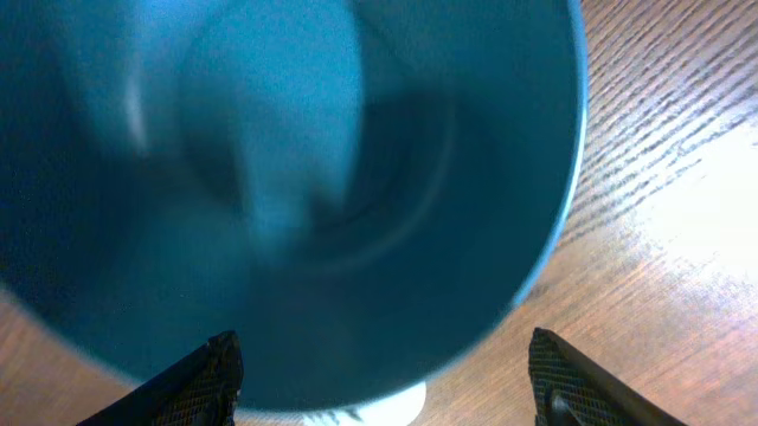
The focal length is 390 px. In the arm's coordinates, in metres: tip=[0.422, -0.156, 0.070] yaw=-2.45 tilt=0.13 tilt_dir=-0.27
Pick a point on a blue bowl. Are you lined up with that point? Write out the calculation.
Blue bowl: at (290, 169)
Spot straight below the gripper: (388, 240)
Offset right in the picture ≈ -0.042 m
Offset up in the picture ≈ 0.029 m
Picture right, in the arm's axes = (cos(yaw), sin(yaw)) = (cos(-2.45), sin(-2.45)) = (-0.770, -0.638)
Picture up, in the arm's axes = (-sin(yaw), cos(yaw)) = (0.638, -0.770)
Move = offset right · picture right + offset up · picture up = -0.042 · (-0.770, -0.638) + 0.029 · (0.638, -0.770) = (0.051, 0.004) m
Target = tip + move = (0.422, -0.156) + (0.051, 0.004) = (0.473, -0.152) m
Length of the move = √(0.051² + 0.004²) = 0.051 m
Lined up (within 0.02 m)? 0.051 ≥ 0.02, so no
